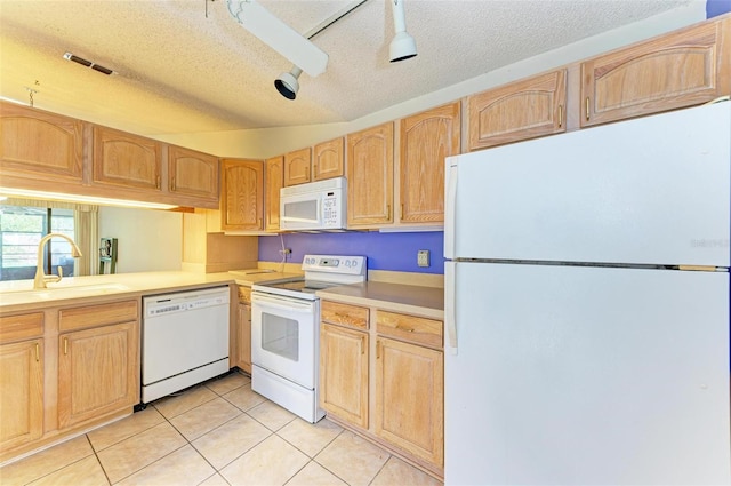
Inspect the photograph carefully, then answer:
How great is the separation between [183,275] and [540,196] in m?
3.10

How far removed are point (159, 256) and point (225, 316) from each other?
1709 millimetres

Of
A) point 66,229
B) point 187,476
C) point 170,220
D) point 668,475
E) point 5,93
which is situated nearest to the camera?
point 668,475

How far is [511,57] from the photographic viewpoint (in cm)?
172

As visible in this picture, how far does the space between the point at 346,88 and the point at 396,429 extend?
7.55ft

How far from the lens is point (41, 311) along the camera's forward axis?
1.61m

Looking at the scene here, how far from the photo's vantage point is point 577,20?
142 cm

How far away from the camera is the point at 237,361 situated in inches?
101

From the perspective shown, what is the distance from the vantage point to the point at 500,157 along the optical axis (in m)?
1.09

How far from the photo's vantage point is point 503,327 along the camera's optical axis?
3.51 feet

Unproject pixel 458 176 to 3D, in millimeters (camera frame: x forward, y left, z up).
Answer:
(1193, -403, 287)

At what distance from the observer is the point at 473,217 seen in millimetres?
1154

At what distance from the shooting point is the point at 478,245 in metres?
1.14

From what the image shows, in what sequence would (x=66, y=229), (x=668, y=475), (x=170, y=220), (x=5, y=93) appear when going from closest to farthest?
(x=668, y=475)
(x=5, y=93)
(x=170, y=220)
(x=66, y=229)

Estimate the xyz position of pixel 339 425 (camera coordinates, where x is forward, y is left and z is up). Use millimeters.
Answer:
(1899, 177, -1258)

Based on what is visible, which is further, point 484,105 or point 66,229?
point 66,229

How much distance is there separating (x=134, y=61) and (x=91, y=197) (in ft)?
3.37

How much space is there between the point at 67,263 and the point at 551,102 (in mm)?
6355

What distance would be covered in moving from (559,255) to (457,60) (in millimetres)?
1432

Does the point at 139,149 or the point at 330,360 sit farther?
the point at 139,149

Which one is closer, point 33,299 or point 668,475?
point 668,475

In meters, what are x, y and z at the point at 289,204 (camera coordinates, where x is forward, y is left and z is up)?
(2.51, 0.69, 0.35)

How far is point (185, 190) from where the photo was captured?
100 inches
